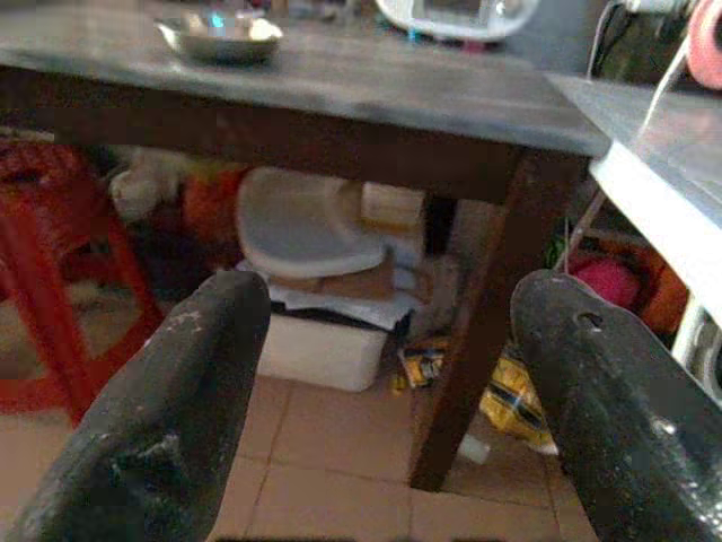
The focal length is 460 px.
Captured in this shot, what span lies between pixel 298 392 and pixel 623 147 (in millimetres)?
775

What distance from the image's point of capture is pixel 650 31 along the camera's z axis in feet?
2.434

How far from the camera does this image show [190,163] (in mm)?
1072

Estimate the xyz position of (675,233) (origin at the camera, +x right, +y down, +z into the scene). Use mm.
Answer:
(203, -24, 298)

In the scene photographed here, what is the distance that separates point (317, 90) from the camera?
1.426 feet

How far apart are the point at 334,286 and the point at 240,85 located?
503 mm

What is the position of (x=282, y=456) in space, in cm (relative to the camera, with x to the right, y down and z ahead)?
(-15.3, 35.2, 86.6)

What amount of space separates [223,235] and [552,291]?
1.018 m

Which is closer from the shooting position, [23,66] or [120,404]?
[120,404]

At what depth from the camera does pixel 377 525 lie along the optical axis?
793 mm

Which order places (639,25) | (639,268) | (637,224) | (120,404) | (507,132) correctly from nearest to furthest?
(120,404)
(637,224)
(507,132)
(639,25)
(639,268)

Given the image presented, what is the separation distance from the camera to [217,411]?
6.8cm

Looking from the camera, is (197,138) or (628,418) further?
(197,138)

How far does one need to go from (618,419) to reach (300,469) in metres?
0.876

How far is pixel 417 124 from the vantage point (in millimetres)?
427

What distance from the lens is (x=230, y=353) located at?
7.5 centimetres

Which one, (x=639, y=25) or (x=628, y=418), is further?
(x=639, y=25)

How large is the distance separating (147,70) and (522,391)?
0.765 metres

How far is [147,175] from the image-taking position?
42.34 inches

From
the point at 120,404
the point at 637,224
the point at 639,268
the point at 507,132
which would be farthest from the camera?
the point at 639,268

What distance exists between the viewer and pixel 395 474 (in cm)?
86.4

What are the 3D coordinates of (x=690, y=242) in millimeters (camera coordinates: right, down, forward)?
(203, -17, 283)

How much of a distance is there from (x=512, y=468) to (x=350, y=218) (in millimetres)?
609
